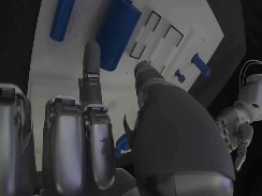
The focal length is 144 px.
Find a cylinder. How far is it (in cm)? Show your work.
Pixel: (116, 30)
Edges: (100, 28), (129, 39)
Size in pixels = √((129 − 100)² + (39 − 28)²) = 31 px
Physical size ≈ 3.0 cm
Distance from the camera = focal length × physical size ÷ size in pixels = 144 × 3.0 ÷ 31 = 13.9 cm
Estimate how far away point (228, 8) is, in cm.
24.6
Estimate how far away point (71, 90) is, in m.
0.17
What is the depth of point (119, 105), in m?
0.24
